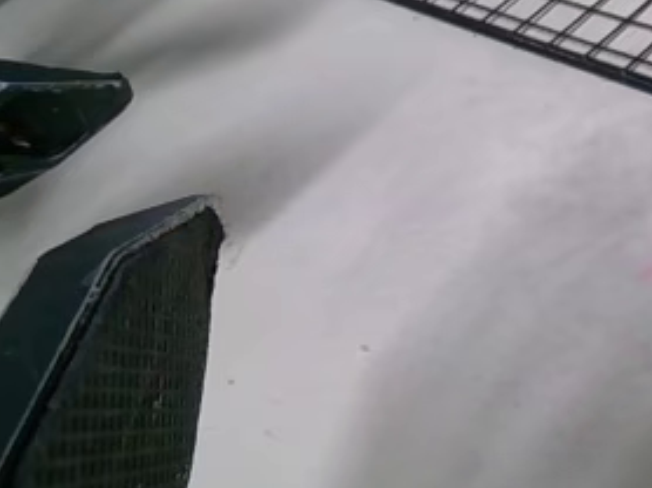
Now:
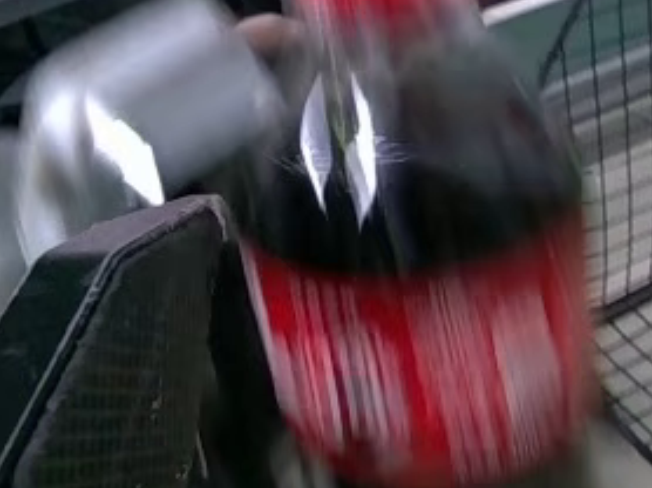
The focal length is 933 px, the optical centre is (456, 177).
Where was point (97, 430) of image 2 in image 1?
on the gripper
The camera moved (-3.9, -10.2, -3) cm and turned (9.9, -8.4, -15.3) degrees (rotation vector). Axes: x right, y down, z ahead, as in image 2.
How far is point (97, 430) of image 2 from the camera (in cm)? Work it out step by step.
Match in image 1: it moves with the camera, so can't triangulate
Depth ≈ 6.9 cm
